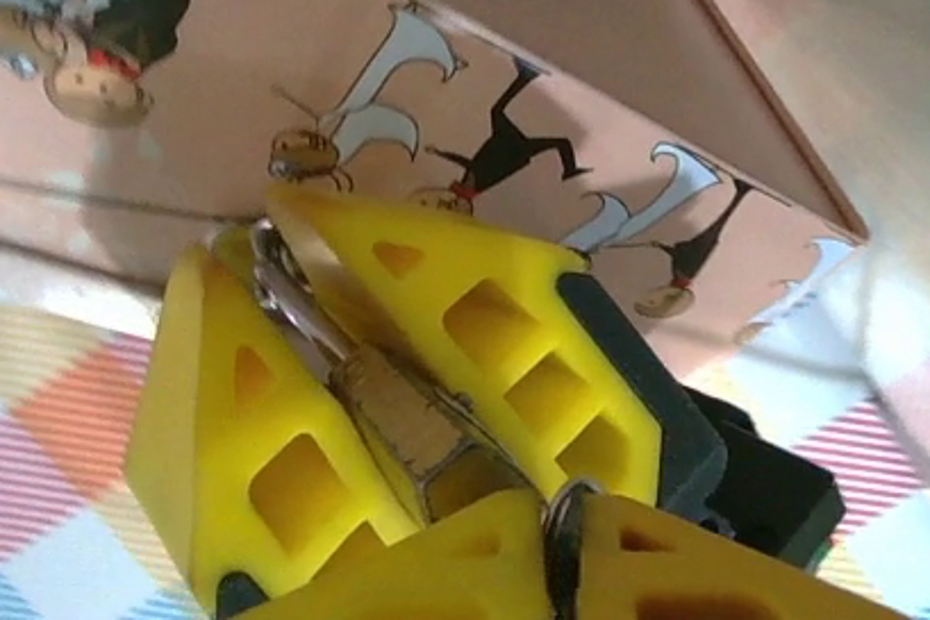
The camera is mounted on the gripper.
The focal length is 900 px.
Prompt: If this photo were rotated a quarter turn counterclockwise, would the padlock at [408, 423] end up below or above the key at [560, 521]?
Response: Below.

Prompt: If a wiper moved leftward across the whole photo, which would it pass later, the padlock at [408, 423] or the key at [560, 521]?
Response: The padlock.

